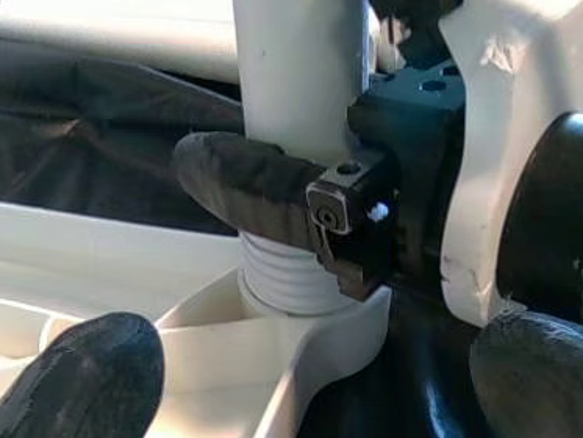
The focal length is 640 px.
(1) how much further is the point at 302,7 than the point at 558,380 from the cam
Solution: 9.0 centimeters.
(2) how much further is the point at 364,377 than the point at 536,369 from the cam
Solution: 14.1 centimeters.
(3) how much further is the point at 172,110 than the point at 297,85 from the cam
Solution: 18.2 centimeters.
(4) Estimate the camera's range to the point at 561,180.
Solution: 13.1 centimeters.
